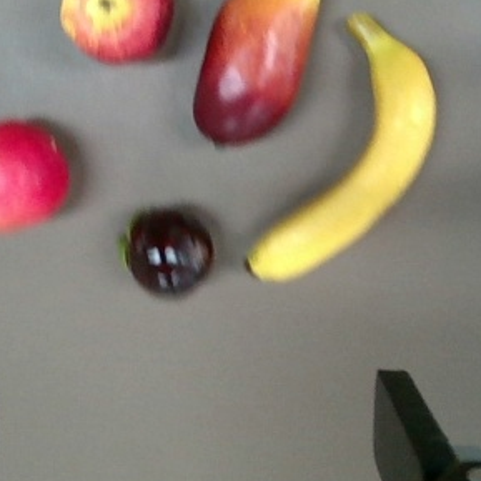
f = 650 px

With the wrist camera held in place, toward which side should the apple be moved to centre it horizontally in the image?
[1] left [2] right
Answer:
2
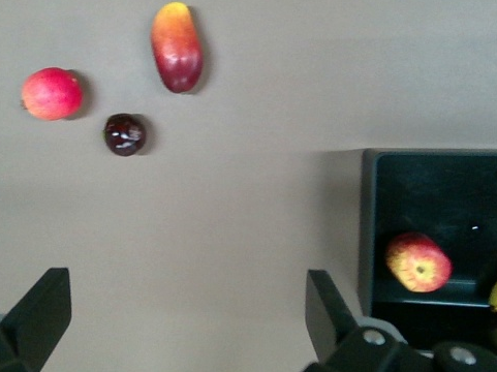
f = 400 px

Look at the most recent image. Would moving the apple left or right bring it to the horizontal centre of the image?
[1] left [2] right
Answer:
1
